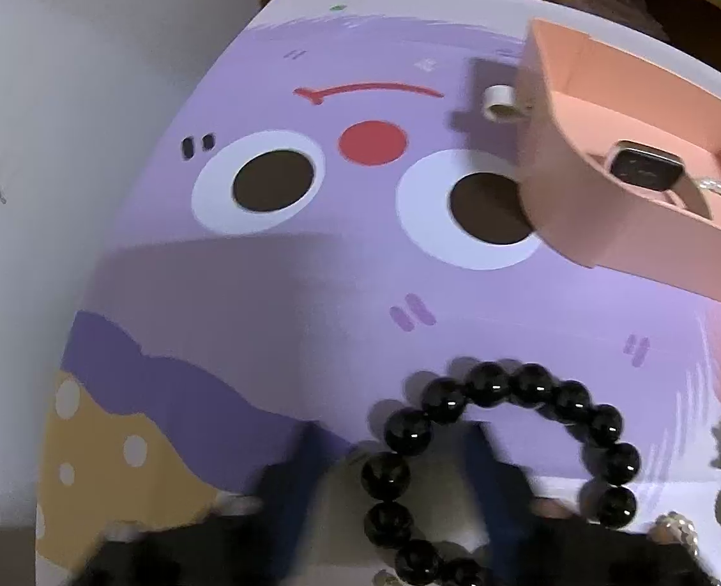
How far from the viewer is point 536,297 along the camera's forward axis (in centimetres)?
14.2

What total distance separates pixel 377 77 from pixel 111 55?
71.7cm

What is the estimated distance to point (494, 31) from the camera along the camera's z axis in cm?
23.8

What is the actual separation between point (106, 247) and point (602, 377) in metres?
0.23

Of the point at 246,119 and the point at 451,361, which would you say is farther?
the point at 246,119

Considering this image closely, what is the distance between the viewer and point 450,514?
0.361 ft

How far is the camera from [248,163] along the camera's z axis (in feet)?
0.60

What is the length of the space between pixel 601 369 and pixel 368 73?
202 mm

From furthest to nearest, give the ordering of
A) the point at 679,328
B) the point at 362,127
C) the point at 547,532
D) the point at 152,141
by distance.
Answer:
the point at 152,141, the point at 362,127, the point at 679,328, the point at 547,532

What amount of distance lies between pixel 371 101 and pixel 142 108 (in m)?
0.78

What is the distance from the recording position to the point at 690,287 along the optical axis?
0.441 ft

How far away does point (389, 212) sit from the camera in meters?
0.16

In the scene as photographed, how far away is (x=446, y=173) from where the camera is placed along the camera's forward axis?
17.2 cm

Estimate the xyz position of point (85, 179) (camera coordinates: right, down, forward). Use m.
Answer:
(-0.524, -0.231, 0.596)

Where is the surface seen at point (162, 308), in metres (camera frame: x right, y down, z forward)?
(-0.084, 0.005, 0.152)

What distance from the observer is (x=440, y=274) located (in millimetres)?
149

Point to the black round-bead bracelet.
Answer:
(617, 463)

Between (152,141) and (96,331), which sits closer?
(96,331)
